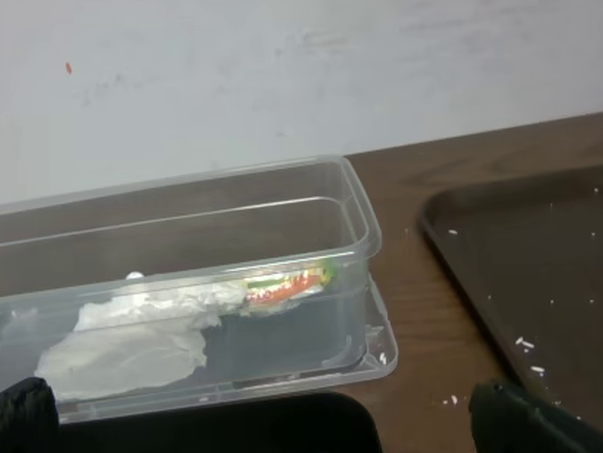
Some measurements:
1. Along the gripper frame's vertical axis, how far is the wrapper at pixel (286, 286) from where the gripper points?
6.9 centimeters down
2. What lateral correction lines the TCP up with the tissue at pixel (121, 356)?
8.9 centimeters left
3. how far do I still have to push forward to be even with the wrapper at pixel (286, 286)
approximately 15.5 centimeters
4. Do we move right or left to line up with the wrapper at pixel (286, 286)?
right
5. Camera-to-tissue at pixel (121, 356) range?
approximately 30.1 centimeters
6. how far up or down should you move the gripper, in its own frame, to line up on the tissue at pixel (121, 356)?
12.8 centimeters down
